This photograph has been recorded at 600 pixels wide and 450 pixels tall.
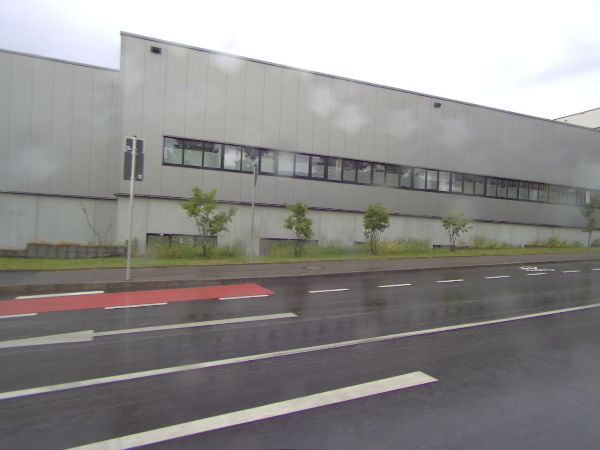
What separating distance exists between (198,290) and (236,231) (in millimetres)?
12037

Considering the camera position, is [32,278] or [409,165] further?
[409,165]

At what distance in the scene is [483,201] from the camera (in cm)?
2567

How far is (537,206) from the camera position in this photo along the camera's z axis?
27.5 m

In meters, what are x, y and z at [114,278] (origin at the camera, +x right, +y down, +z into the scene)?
(-4.14, 1.15, 8.13)

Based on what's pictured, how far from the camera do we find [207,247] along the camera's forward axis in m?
13.9

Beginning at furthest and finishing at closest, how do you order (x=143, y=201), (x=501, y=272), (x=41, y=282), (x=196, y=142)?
1. (x=196, y=142)
2. (x=143, y=201)
3. (x=501, y=272)
4. (x=41, y=282)

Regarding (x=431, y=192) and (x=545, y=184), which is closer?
(x=431, y=192)

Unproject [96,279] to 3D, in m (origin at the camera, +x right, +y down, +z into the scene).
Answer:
(-4.50, 1.15, 8.05)

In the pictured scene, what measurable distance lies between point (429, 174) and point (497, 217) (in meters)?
5.78

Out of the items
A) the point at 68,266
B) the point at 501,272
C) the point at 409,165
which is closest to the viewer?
the point at 68,266

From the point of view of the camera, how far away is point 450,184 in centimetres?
2508

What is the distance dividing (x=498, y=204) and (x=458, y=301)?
10.7 meters

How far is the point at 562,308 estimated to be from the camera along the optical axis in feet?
22.9

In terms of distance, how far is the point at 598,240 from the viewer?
26.4 m

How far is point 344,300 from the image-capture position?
21.7m

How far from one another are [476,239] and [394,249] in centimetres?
795

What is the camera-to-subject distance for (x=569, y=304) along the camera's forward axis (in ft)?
24.1

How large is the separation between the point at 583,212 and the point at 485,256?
45.3 feet

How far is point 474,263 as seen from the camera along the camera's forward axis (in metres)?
13.3

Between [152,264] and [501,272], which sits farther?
[501,272]

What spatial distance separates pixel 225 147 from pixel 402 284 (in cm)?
1352

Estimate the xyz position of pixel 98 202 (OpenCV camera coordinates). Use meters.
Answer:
(-12.01, -1.31, 21.76)
